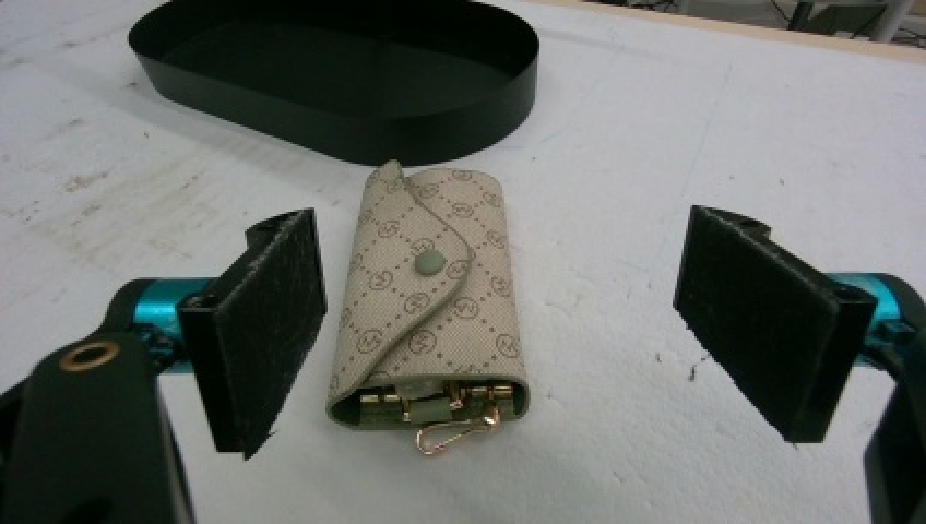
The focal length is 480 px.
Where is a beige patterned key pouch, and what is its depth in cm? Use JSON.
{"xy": [429, 363], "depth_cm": 14.1}
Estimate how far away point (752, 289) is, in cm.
8.3
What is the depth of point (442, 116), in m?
0.23
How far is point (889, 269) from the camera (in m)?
0.19
